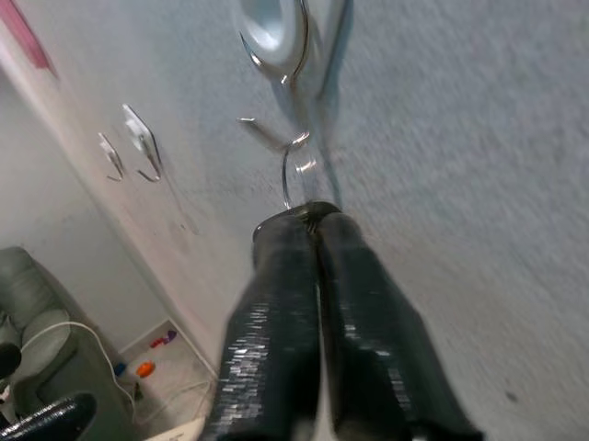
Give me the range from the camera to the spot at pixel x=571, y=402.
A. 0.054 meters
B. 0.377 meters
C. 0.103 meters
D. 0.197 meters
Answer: C.
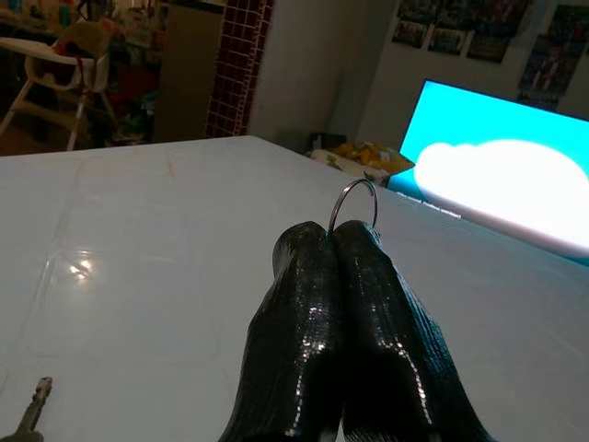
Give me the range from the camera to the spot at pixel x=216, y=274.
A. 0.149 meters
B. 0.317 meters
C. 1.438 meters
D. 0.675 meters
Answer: B.
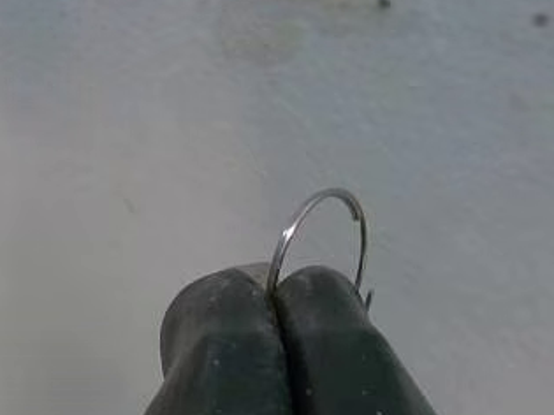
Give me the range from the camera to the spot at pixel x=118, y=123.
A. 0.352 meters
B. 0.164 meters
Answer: A.
